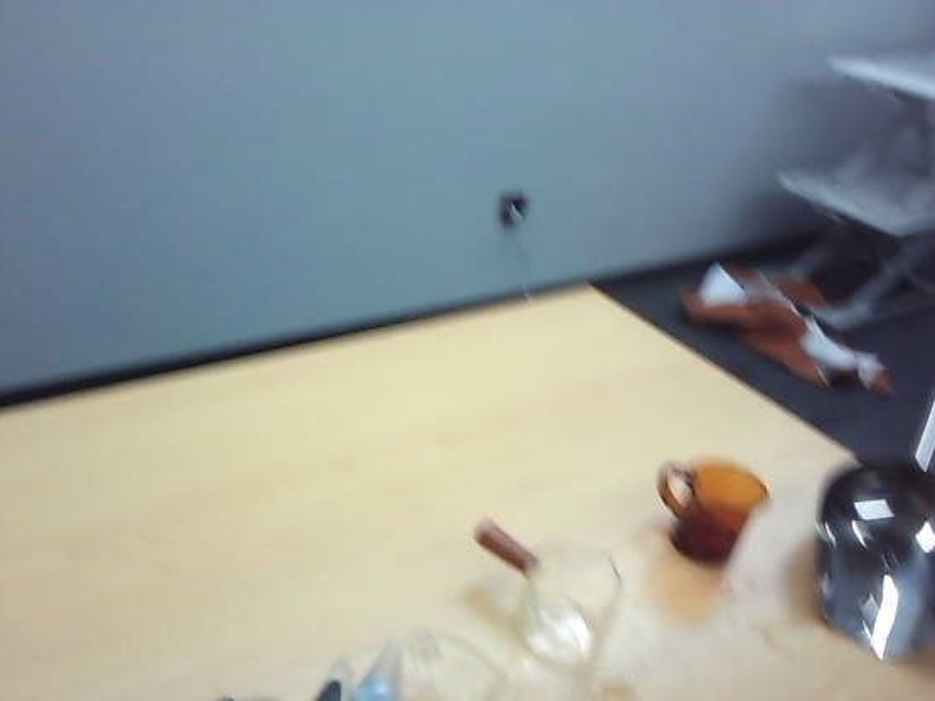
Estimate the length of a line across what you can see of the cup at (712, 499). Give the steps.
Real span ≈ 7.6 cm
Edges: (712, 460), (712, 560)
Span in pixels = 560 − 460 = 100 px
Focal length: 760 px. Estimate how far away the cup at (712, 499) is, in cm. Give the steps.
Depth = focal length × real span / span in pixels = 760 × 7.6 / 100 = 57.8 cm
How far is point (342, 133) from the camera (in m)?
1.808
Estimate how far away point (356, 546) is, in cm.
56.3
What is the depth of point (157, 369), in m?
1.853
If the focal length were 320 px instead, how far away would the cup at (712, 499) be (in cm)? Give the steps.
Depth = focal length × real span / span in pixels = 320 × 7.6 / 100 = 24.3 cm
